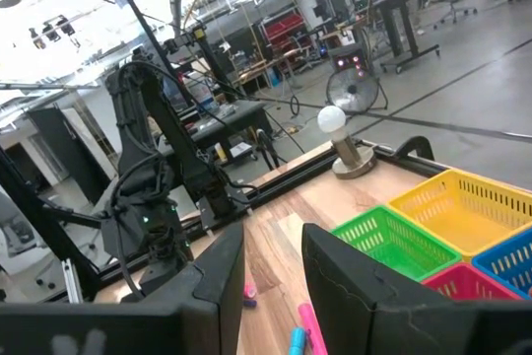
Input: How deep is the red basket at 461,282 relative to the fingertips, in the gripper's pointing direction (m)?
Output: 0.165 m
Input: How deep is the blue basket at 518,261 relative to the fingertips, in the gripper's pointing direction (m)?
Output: 0.174 m
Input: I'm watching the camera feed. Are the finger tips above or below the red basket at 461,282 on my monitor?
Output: above
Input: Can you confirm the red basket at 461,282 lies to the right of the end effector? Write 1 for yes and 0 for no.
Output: 1
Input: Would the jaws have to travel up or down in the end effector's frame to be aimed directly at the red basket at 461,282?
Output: down
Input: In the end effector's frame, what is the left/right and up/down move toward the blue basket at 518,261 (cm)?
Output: 26.6 cm right / 13.3 cm down
